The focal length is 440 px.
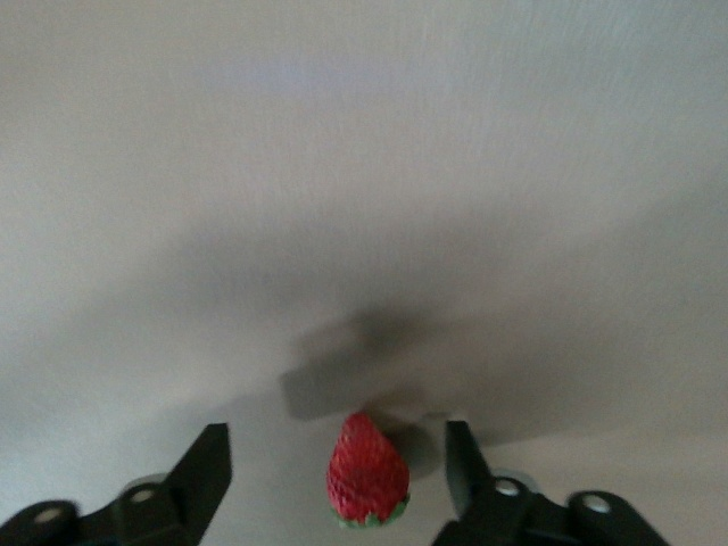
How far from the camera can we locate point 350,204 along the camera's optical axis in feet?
0.451

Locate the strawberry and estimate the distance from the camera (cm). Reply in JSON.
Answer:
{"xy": [367, 471], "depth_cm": 13.9}

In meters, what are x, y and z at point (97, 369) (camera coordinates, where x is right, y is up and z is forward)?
(-0.112, -0.039, 0.181)

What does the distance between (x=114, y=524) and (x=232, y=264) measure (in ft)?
0.268

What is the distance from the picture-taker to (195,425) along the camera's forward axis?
179 millimetres

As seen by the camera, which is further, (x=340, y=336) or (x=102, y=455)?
(x=102, y=455)

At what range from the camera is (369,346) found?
0.499 feet

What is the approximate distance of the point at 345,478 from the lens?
0.458 feet

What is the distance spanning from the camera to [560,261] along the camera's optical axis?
0.425ft

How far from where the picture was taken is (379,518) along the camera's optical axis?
0.452ft

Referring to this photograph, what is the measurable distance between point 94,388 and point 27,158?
0.309 ft

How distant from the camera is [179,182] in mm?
147

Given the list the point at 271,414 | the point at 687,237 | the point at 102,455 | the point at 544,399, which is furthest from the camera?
the point at 102,455

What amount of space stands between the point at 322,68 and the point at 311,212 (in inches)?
1.67

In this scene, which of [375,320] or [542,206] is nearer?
[542,206]

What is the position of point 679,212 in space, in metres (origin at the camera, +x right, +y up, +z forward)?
(0.085, 0.017, 0.119)

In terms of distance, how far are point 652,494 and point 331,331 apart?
121 mm

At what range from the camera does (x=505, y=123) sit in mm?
121
